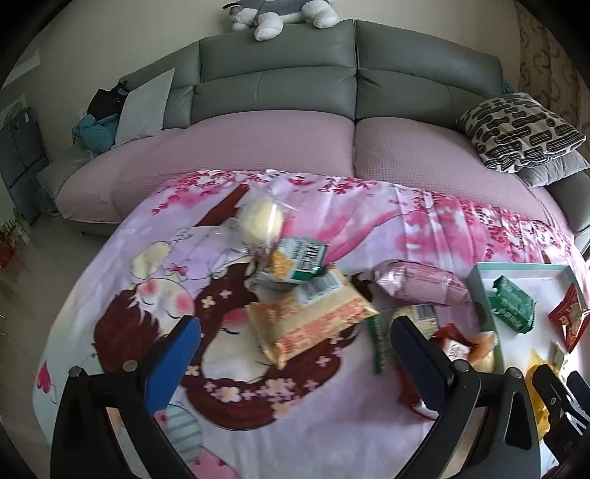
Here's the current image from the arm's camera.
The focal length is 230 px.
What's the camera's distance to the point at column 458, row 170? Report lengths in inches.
around 15.6in

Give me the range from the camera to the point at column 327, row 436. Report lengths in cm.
around 13.7cm

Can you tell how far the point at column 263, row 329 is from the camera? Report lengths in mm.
around 186mm

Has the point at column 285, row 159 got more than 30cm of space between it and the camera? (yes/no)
yes

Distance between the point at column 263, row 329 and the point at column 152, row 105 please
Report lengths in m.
around 1.258m

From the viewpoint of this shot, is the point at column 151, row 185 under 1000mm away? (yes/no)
yes

